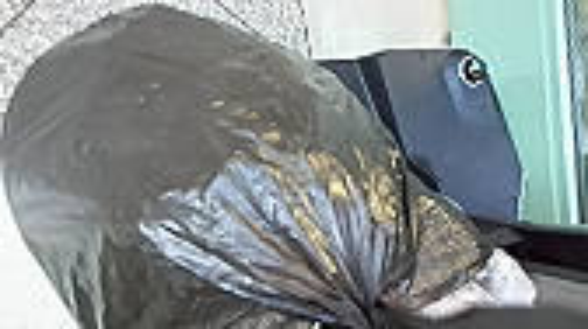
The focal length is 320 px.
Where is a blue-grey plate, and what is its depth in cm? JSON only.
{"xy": [449, 145], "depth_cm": 55.1}
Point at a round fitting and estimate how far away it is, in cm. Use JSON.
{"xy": [474, 71], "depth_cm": 58.8}
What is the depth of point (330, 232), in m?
0.120
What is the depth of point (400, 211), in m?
0.135
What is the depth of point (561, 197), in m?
0.820
